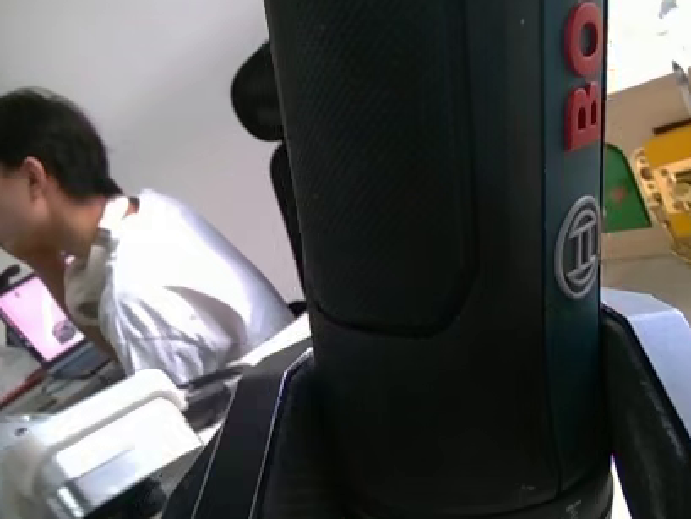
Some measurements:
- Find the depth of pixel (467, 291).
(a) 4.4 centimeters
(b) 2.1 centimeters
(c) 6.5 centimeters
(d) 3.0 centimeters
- c
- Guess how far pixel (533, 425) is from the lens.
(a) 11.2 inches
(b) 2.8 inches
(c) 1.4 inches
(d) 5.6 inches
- b
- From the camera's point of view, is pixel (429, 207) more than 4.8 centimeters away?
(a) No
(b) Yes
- b
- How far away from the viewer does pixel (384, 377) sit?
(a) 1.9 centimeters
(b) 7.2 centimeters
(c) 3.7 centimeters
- b
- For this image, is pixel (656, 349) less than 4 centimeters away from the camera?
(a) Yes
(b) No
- b
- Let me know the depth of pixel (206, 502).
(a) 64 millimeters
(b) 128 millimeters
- a
